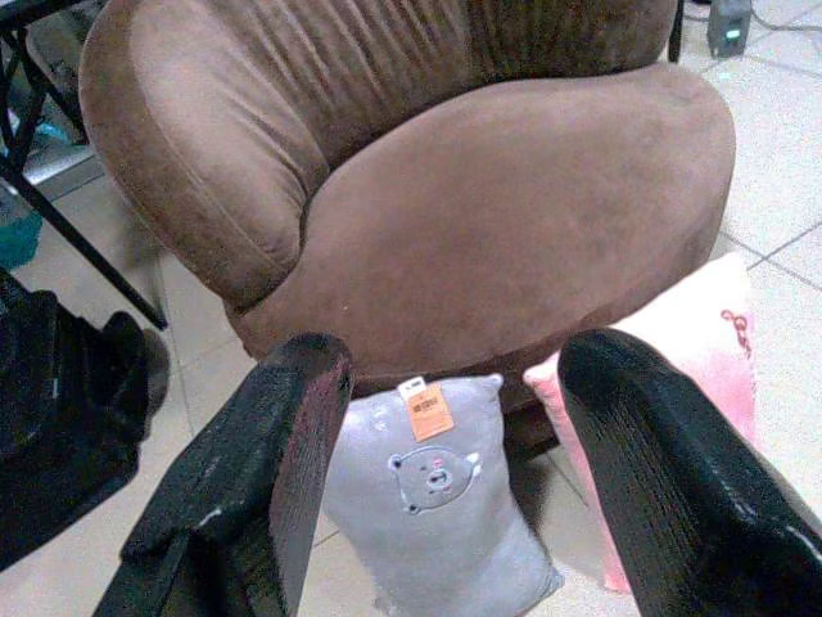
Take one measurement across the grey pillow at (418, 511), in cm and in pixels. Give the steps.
True size ~ 20.6 cm
Edge pixels: (342, 534), (510, 484)
Size in the image = sqrt((510 - 342)**2 + (534 - 484)**2) = 175 px
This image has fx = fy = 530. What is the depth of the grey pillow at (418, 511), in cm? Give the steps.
Depth = focal length * true size / size in the image = 530 * 20.6 / 175 = 62.4 cm
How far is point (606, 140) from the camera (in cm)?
70.4
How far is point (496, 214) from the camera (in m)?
0.659
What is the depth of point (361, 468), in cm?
57.5
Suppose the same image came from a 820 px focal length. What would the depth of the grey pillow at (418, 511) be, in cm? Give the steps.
Depth = focal length * true size / size in the image = 820 * 20.6 / 175 = 96.5 cm
